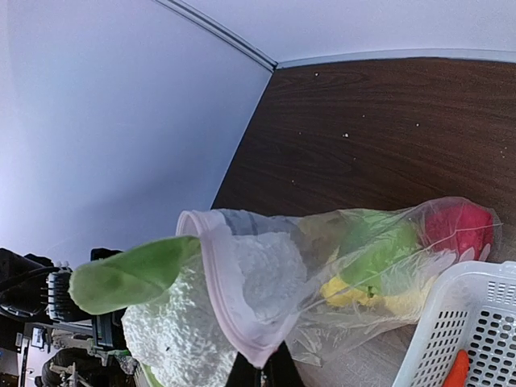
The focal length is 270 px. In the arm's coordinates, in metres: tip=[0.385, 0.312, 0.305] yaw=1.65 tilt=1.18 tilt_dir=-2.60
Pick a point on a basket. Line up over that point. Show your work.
Basket: at (470, 308)
Spot straight below the gripper: (419, 324)
Error right in the image: about 0.039 m
Error up in the image: about 0.004 m
Image right, in the arm's axes = (cos(yaw), sin(yaw)) = (cos(1.65), sin(1.65)) = (-0.079, 0.997)
Image up, in the arm's axes = (-sin(yaw), cos(yaw)) = (-0.997, -0.079)
Move = error right * image right + error up * image up = 0.039 * (-0.079, 0.997) + 0.004 * (-0.997, -0.079) = (-0.007, 0.039) m
Target = tip + move = (0.385, 0.312) + (-0.007, 0.039) = (0.378, 0.351) m
Length of the move = sqrt((-0.007)^2 + 0.039^2) = 0.040 m
Lined up before the move (within 0.02 m)? 0.040 >= 0.02, so no
